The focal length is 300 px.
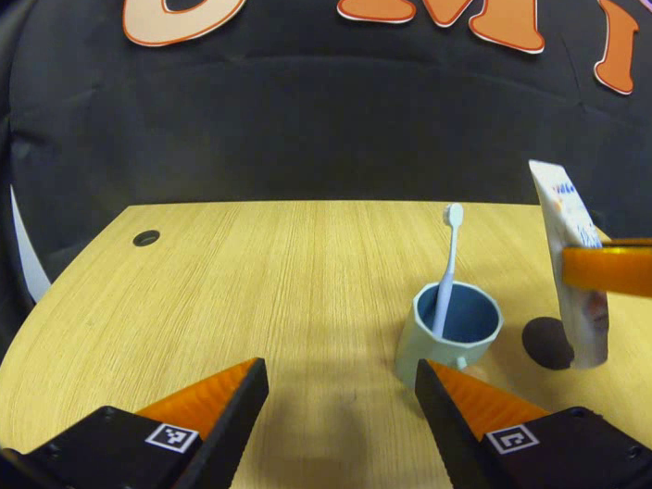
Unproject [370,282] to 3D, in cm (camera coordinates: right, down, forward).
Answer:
(6.0, 5.8, 39.3)

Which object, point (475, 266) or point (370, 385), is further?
point (475, 266)

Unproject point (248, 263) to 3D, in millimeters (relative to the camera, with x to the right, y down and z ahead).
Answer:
(-113, 32, 420)

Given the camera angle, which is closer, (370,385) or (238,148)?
(370,385)

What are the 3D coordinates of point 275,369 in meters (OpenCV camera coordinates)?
(-0.052, 0.141, 0.270)

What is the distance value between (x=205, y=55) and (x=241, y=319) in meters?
0.477

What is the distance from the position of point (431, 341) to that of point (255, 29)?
21.40 inches

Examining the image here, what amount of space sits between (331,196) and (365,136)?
0.508 feet

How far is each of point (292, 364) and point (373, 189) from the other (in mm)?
420

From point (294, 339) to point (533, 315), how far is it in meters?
0.315

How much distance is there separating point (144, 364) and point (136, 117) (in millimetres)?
485

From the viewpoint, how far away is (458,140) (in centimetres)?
49.9

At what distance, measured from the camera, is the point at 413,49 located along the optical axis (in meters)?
0.380

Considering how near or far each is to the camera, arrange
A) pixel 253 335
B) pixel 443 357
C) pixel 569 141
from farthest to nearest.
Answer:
pixel 569 141, pixel 253 335, pixel 443 357

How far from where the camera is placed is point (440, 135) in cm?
49.5

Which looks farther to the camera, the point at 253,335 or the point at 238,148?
the point at 238,148

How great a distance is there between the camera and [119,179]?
1.674 feet

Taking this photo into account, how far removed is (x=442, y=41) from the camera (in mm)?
363

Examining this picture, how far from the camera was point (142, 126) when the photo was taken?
1.466 ft

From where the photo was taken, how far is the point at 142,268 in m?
0.397

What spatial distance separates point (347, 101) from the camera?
0.453 meters

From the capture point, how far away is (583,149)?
18.77 inches

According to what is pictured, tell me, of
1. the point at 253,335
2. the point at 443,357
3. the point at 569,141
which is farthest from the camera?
the point at 569,141
